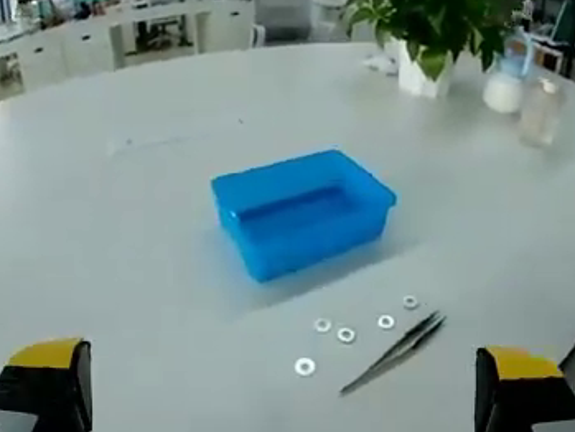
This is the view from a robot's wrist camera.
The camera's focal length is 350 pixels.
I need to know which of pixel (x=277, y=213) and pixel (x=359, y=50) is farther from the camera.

Pixel (x=359, y=50)

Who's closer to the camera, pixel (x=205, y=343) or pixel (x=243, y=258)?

Pixel (x=205, y=343)

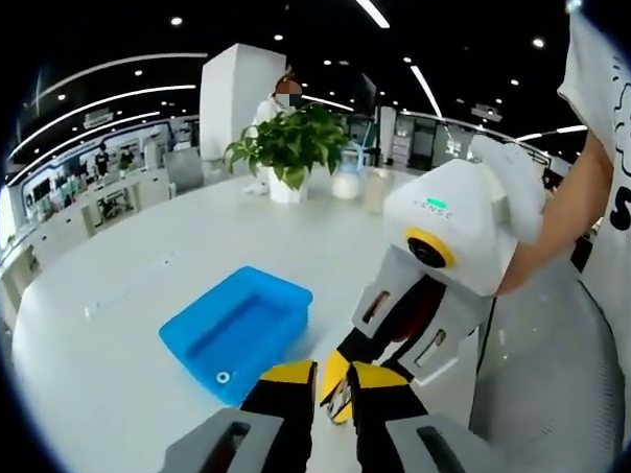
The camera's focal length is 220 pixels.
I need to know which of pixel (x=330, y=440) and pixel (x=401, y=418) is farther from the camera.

Pixel (x=330, y=440)

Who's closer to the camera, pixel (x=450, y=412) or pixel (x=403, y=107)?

Pixel (x=450, y=412)

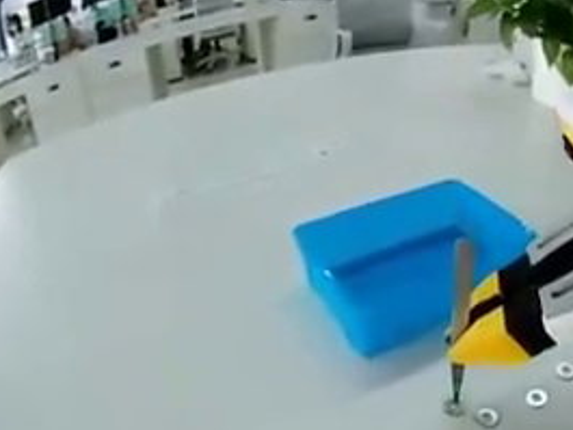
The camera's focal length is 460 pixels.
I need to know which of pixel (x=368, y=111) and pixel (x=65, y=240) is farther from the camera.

Pixel (x=368, y=111)

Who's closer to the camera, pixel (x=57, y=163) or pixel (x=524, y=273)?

Pixel (x=524, y=273)

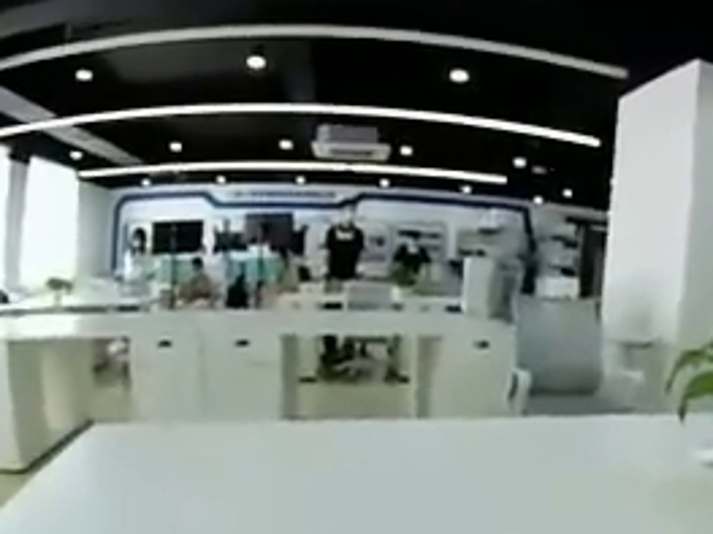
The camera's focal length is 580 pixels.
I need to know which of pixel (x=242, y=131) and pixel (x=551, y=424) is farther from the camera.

Pixel (x=242, y=131)

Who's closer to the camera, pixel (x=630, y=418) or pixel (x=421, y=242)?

Pixel (x=630, y=418)

